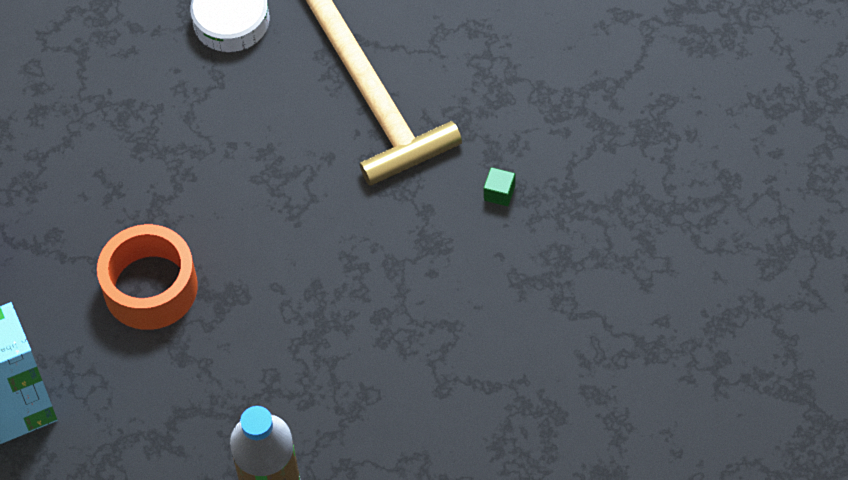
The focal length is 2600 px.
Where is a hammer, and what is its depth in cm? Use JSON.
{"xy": [381, 105], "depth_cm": 280.6}
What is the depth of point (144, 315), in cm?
268.5
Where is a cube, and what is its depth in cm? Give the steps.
Location: (499, 186)
Edge pixels: (495, 202), (503, 170)
Span in pixels = √((503 − 495)² + (202 − 170)²) = 33 px
Physical span ≈ 3.5 cm
Distance = focal length × physical span / span in pixels = 2600 × 3.5 / 33 = 275.8 cm
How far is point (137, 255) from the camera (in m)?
2.747
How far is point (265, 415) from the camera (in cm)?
248.6
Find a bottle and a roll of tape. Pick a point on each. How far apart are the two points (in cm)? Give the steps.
Bottle: pixel (263, 447), depth ≈ 249.7 cm
Roll of tape: pixel (134, 250), depth ≈ 273.6 cm
Gap across the image ≈ 24.1 cm
Depth gap = 273.6 − 249.7 = 23.9 cm
Distance = √(gap across the image² + depth gap²) = √(24.1² + 23.9²) = 33.9 cm
